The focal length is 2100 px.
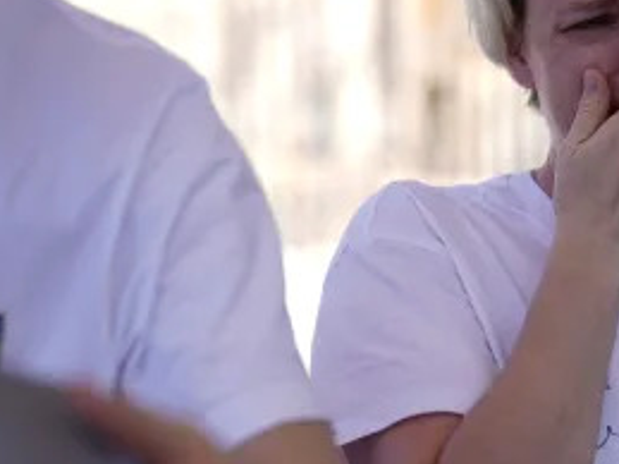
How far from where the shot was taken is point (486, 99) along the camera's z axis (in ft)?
29.2

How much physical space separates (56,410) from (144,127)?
0.97 feet

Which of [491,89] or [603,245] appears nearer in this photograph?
[603,245]

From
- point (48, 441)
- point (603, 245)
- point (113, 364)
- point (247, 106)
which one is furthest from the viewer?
point (247, 106)

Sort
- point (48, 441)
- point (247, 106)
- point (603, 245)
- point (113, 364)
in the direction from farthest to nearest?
point (247, 106) → point (603, 245) → point (113, 364) → point (48, 441)

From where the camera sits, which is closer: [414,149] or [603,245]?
[603,245]

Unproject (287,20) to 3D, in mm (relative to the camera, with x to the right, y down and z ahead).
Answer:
(-87, -854, 8516)

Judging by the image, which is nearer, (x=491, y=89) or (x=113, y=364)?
(x=113, y=364)

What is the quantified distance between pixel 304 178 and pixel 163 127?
6.97m

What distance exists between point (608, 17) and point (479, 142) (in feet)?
23.1

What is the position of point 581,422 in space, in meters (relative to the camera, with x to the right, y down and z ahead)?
(0.22, 0.15, 1.70)

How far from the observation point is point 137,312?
4.04ft

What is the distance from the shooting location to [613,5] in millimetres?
1941

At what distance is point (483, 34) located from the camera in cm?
210

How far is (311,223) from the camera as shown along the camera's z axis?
8199 millimetres

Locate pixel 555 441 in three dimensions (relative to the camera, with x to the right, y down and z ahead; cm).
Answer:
(20, 17, 168)

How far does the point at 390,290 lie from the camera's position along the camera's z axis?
71.3 inches

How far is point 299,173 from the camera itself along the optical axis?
8267 mm

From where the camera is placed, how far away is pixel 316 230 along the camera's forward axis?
26.9 ft

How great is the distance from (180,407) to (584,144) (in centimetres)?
76

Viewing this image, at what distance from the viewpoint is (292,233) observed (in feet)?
26.8

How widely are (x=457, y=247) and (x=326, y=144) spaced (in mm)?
6610

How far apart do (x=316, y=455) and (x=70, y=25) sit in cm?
35
